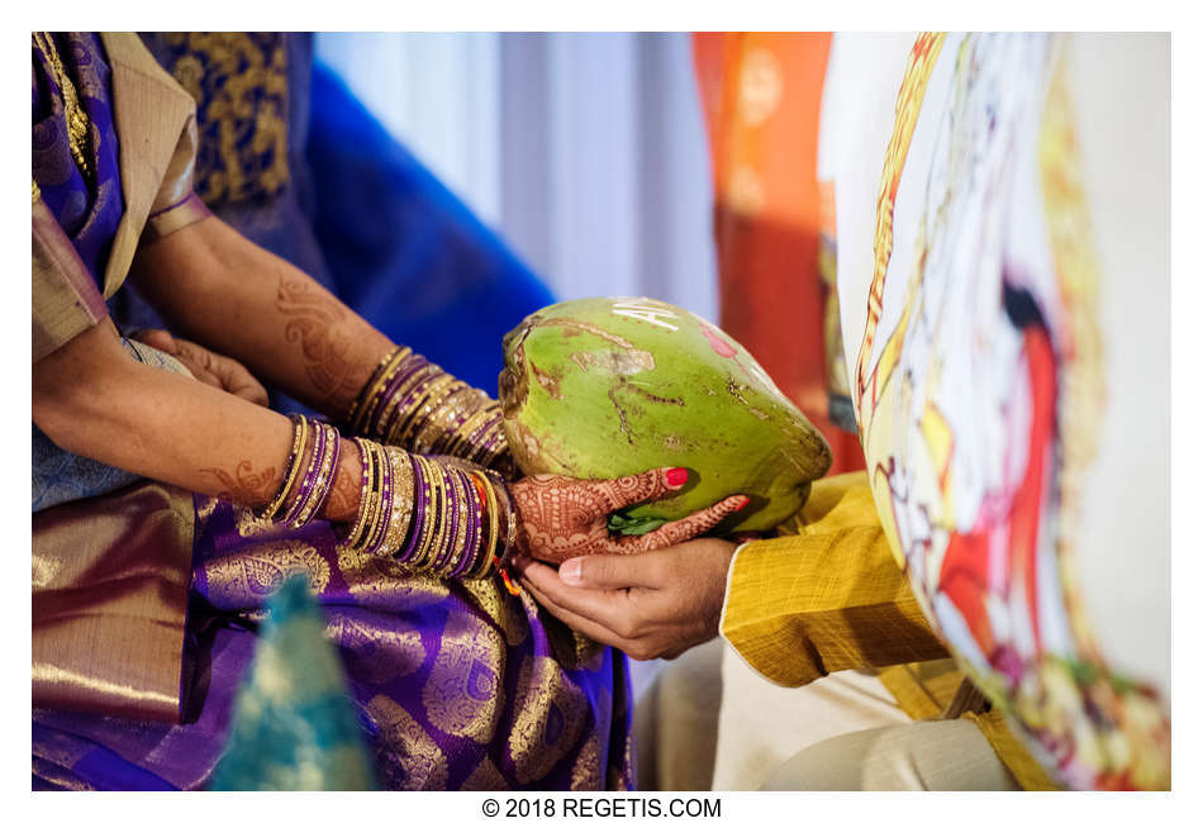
Looking at this photo, what's the depth of the green coconut? No need to be exact. Reply in plain English. -> 39 inches, roughly.
The purple bangle at (417, 513) and the point at (1107, 626): which one is nearer to the camera? Reply in plain English. -> The point at (1107, 626) is closer.
Is the point at (488, 129) or is the point at (1154, 241) the farther one from the camera? Reply in plain English. -> Farther: the point at (488, 129)
Of the point at (413, 253) and the gold bracelet at (362, 496), which is a longer way from the camera? Reply in plain English. -> It would be the point at (413, 253).
Please compute the straight-line distance between the green coconut at (656, 409) and the gold bracelet at (362, 496). No need to be exact. Reply in plain English. -> Best guess: 8 inches.
How much distance lies between the purple bangle at (417, 513) and the point at (1154, 241), point to point? No need to be exact. Reply in plain English. -> Straight line: 19 inches.
How far is the point at (1107, 626) away from the point at (488, 129)? No need to be exact. Reply in plain English. -> Estimated: 25 inches.
